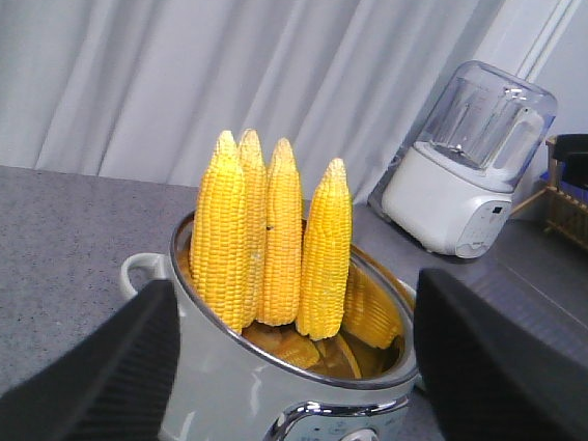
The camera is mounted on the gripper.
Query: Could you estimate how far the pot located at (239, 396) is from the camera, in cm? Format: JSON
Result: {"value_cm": 35.0}
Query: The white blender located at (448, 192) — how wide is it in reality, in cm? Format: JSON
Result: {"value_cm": 21.6}
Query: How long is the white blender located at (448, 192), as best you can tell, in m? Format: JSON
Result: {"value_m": 0.357}
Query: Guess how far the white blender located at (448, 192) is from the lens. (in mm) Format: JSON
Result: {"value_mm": 964}
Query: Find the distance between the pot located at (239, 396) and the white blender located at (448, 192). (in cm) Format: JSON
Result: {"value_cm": 70.6}
